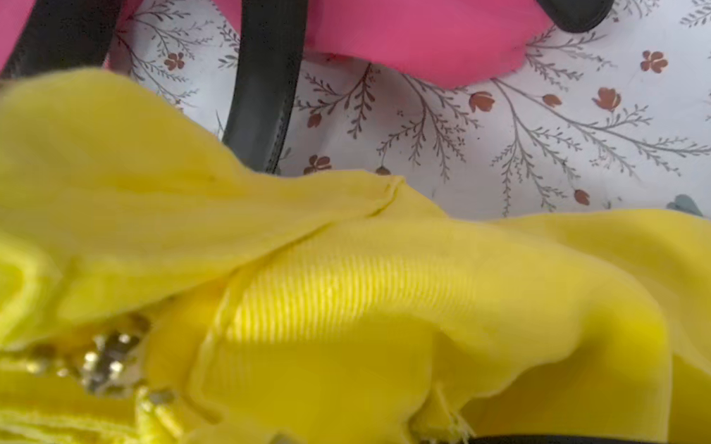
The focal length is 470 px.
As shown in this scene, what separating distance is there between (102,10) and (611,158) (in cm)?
27.6

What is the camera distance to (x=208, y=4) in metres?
0.344

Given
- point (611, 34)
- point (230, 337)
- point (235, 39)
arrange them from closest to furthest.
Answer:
point (230, 337) < point (611, 34) < point (235, 39)

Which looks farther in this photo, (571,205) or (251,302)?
(571,205)

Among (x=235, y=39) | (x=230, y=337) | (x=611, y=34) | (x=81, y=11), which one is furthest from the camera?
(x=235, y=39)

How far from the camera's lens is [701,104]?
25.9 cm

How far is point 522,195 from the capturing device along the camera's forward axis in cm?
25.5

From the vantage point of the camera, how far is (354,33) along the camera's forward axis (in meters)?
0.262

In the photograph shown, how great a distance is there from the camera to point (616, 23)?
11.43 inches

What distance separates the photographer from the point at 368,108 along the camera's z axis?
11.49 inches

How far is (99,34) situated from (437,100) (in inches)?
7.11

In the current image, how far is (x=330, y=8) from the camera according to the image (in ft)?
0.860

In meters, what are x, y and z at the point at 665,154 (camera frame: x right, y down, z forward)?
(0.176, -0.035, 0.251)

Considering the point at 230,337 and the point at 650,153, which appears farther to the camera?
the point at 650,153

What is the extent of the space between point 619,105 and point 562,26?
0.060 metres

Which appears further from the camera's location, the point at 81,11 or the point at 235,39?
the point at 235,39

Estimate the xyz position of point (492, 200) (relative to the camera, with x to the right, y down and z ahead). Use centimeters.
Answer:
(7.7, -1.1, 25.6)

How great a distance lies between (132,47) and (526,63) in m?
0.260

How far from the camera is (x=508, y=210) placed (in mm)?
253

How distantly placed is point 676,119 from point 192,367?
0.287 meters

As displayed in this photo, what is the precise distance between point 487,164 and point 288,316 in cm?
20.4

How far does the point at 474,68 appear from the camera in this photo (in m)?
0.262

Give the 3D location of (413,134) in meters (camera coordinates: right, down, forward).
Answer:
(0.036, -0.048, 0.280)
